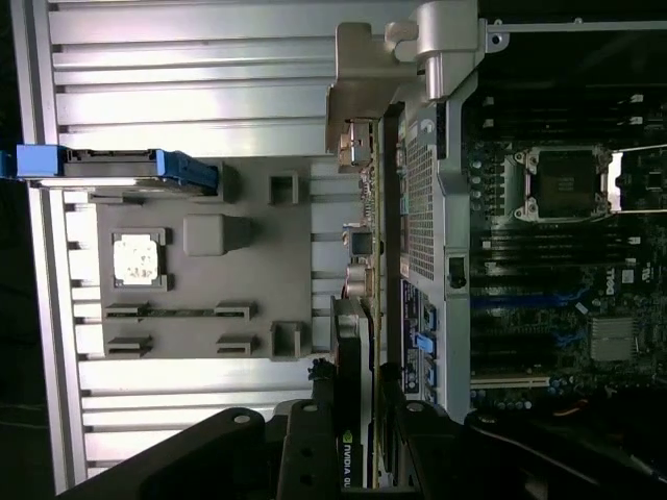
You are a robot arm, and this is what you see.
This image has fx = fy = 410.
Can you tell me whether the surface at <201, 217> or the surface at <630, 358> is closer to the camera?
The surface at <201, 217>.
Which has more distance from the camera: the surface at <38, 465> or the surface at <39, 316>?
The surface at <38, 465>.
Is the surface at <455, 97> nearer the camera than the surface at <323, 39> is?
Yes.
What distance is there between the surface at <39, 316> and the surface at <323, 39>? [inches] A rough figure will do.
16in.
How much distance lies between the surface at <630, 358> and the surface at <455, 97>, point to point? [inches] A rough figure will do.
14in.
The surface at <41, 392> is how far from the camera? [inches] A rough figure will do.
53in.
